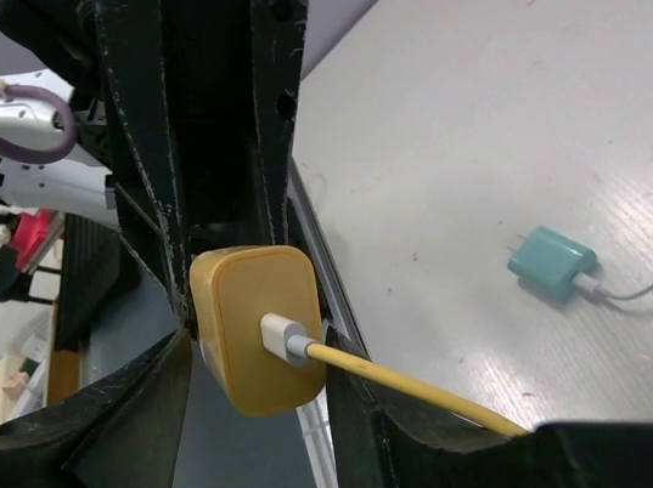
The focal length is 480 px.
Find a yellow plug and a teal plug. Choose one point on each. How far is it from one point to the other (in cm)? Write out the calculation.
Yellow plug: pixel (241, 284), depth ≈ 11.6 cm
Teal plug: pixel (549, 260), depth ≈ 34.9 cm
Offset in the image plane ≈ 21.1 cm
Depth offset = 34.9 − 11.6 = 23.3 cm
Total distance = √(offset in the image plane² + depth offset²) = √(21.1² + 23.3²) = 31.4 cm
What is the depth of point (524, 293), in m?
0.38
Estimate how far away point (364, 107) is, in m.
0.60
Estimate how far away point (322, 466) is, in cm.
45.9
